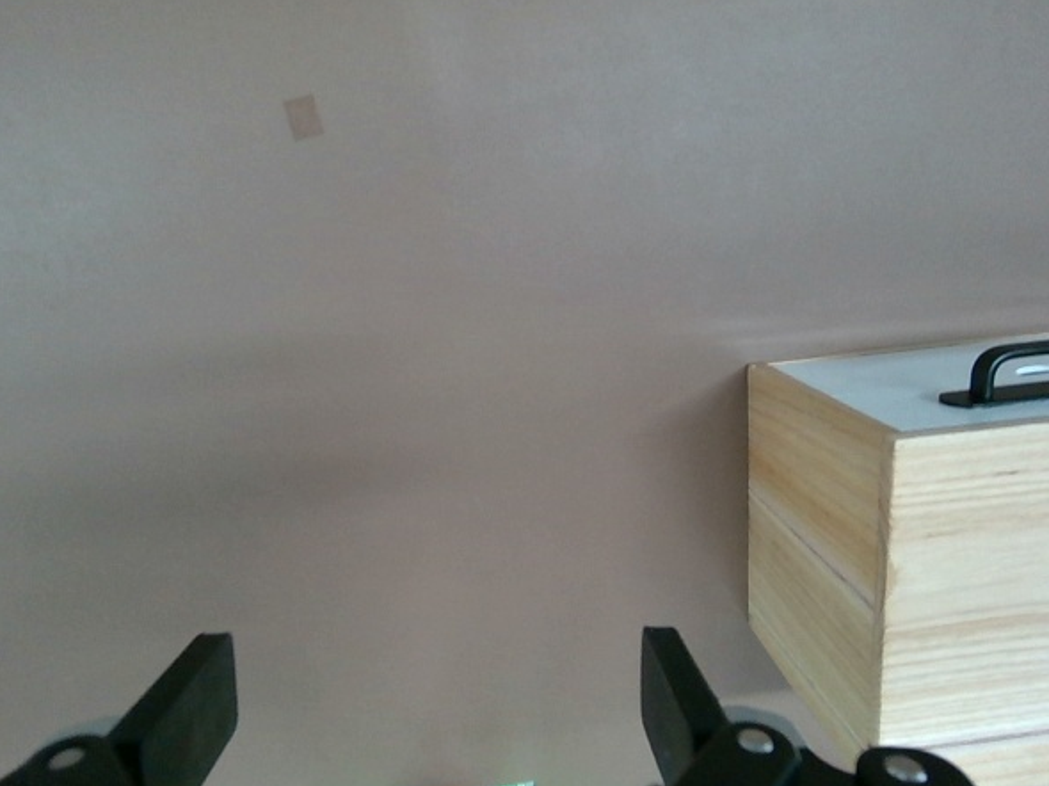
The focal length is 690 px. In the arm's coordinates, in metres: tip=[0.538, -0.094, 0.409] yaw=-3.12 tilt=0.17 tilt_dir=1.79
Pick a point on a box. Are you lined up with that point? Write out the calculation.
Box: at (900, 504)
Going straight down, the gripper lands at: (455, 328)
Offset right in the image ≈ 0.258 m
Offset up in the image ≈ -0.073 m
Image right, in the arm's axes = (cos(yaw), sin(yaw)) = (cos(-3.12), sin(-3.12)) = (-1.000, -0.022)
Image up, in the arm's axes = (-sin(yaw), cos(yaw)) = (0.022, -1.000)
Move = offset right * image right + offset up * image up = 0.258 * (-1.000, -0.022) + (-0.073) * (0.022, -1.000) = (-0.260, 0.067) m
Target = tip + move = (0.538, -0.094) + (-0.260, 0.067) = (0.278, -0.027) m
Distance to move = sqrt((-0.260)^2 + 0.067^2) = 0.268 m
Lined up (within 0.02 m)? 0.268 >= 0.02, so no
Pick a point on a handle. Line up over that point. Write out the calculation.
Handle: at (984, 393)
Going straight down, the gripper lands at: (455, 328)
Offset right in the image ≈ 0.334 m
Offset up in the image ≈ -0.020 m
Image right, in the arm's axes = (cos(yaw), sin(yaw)) = (cos(-3.12), sin(-3.12)) = (-1.000, -0.022)
Image up, in the arm's axes = (-sin(yaw), cos(yaw)) = (0.022, -1.000)
Move = offset right * image right + offset up * image up = 0.334 * (-1.000, -0.022) + (-0.020) * (0.022, -1.000) = (-0.334, 0.013) m
Target = tip + move = (0.538, -0.094) + (-0.334, 0.013) = (0.204, -0.081) m
Distance to move = sqrt((-0.334)^2 + 0.013^2) = 0.334 m
Lined up before moving (within 0.02 m)? 0.334 >= 0.02, so no
